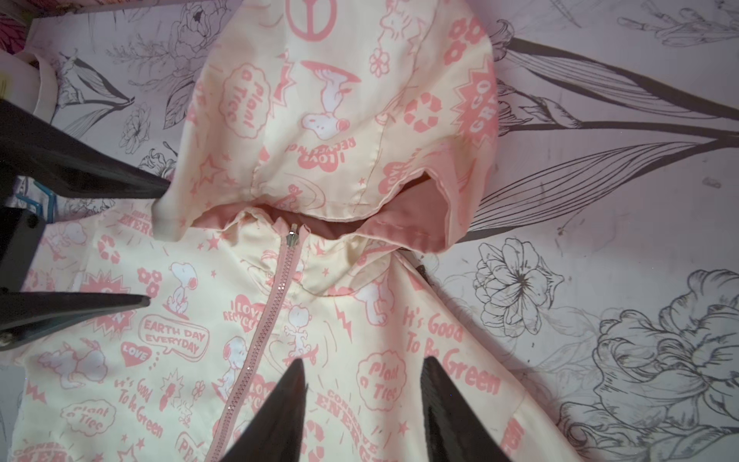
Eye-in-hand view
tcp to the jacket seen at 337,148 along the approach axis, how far Measured along the approach axis, the fingertips are short of the jacket seen at 337,148 by 14.8 centimetres.
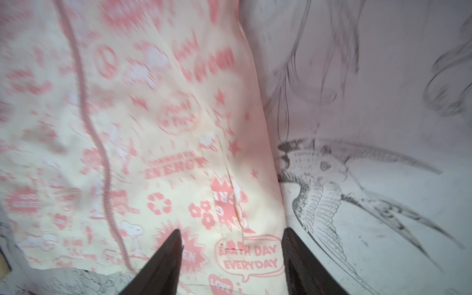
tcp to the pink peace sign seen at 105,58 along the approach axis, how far Measured along the approach axis, the fingertips are short of the pink peace sign seen at 105,58 by 13.3 centimetres.
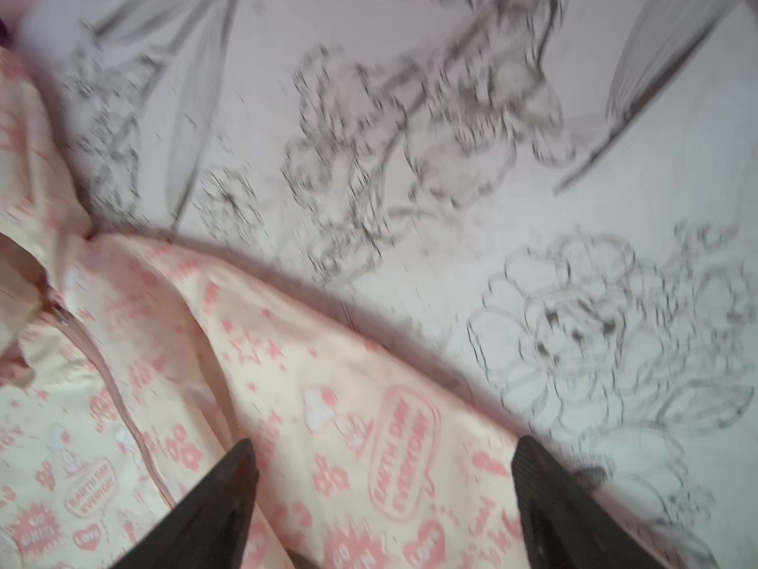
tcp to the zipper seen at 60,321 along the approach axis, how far Measured along the approach axis, the fingertips are short of the zipper seen at 60,321 by 18.6 centimetres.
